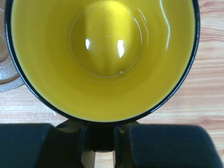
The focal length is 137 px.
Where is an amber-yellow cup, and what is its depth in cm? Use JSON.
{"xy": [105, 52], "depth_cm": 14.9}
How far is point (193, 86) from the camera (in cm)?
19.9
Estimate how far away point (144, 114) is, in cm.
7.9
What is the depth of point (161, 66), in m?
0.103
